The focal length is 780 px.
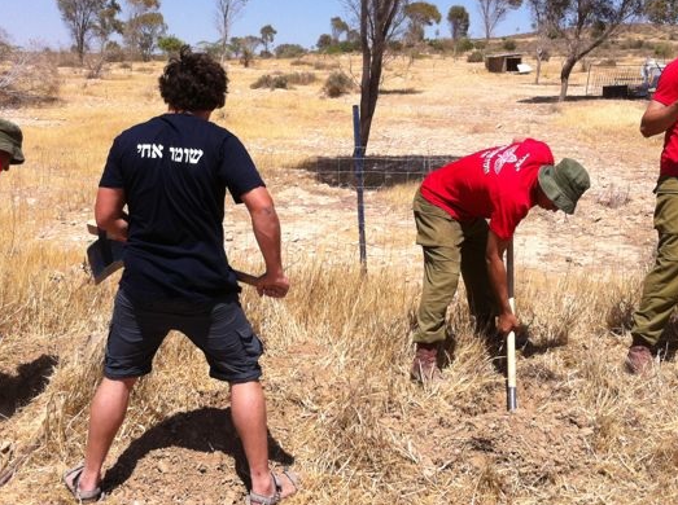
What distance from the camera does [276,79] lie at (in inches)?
1182

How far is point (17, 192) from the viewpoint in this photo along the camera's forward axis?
31.5 feet

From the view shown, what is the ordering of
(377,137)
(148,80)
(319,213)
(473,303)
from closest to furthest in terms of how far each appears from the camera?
(473,303)
(319,213)
(377,137)
(148,80)

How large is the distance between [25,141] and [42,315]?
1085 centimetres

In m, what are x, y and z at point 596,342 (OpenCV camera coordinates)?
(1.38, 0.48, 4.18)

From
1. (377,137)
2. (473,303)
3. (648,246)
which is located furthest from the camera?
(377,137)

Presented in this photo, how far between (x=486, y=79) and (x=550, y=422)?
108 feet

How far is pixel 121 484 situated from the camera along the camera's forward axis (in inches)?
119

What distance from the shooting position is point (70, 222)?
8411mm

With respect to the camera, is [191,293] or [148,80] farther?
[148,80]

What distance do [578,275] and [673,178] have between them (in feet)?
7.80

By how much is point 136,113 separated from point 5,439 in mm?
17295

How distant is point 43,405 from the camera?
3567 mm

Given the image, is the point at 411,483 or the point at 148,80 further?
the point at 148,80

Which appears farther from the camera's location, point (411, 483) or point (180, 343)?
point (180, 343)

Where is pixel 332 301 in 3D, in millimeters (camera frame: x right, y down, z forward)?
(-37, 281, 4560)

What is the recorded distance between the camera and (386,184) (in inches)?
434

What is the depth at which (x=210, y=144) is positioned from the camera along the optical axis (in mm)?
2542

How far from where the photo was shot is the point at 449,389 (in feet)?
11.9

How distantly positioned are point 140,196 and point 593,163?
10987 millimetres

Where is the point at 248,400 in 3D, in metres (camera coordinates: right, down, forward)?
(-0.32, 0.52, 2.78)

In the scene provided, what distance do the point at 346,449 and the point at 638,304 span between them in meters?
1.94

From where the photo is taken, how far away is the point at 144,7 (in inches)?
2011
